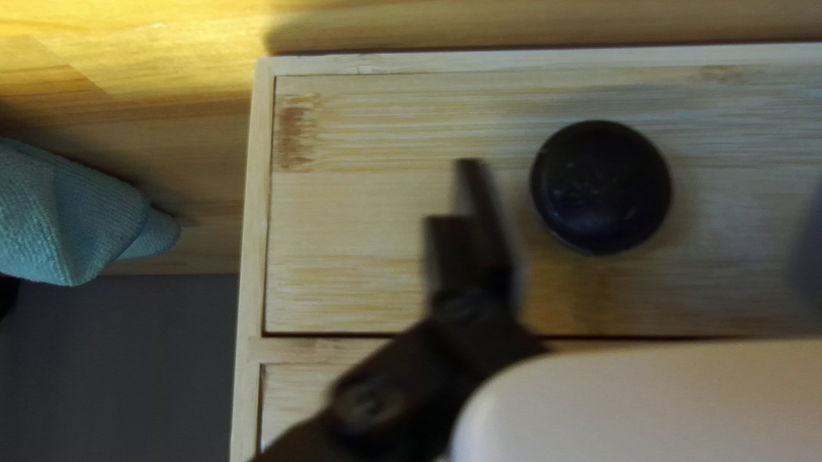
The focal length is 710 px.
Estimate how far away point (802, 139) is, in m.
0.175
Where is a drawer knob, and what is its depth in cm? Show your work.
Location: (598, 187)
Edge pixels: (570, 124), (632, 247)
Span in pixels = √((632 - 570)² + (247 - 124)²) = 138 px
Real span ≈ 3.1 cm
Distance = focal length · real span / span in pixels = 710 · 3.1 / 138 = 15.9 cm
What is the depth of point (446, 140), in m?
0.181
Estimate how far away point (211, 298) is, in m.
0.646
